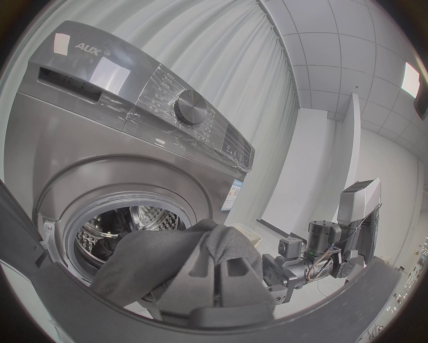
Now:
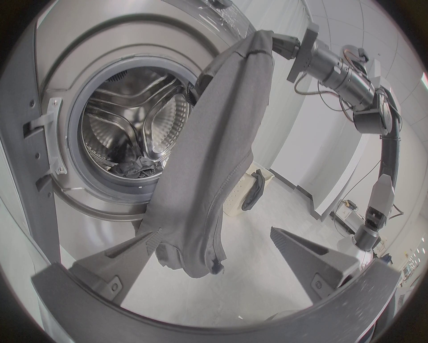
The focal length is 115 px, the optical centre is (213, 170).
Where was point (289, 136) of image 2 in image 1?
[277, 186]
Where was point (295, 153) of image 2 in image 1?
[285, 202]
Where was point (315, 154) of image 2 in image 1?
[304, 200]
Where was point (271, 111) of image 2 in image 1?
[257, 170]
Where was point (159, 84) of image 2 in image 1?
hidden
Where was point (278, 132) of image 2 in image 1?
[265, 185]
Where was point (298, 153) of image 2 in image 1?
[288, 202]
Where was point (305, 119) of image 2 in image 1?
[291, 168]
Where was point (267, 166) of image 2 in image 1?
[258, 217]
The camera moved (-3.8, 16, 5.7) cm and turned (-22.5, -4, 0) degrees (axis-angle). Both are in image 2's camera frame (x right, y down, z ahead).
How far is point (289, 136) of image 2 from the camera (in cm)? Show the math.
Same point in image 1: (277, 186)
Lens distortion: too large to triangulate
Depth ≈ 201.8 cm
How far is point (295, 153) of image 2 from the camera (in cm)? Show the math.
Same point in image 1: (285, 202)
Lens distortion: too large to triangulate
Depth ≈ 199.9 cm
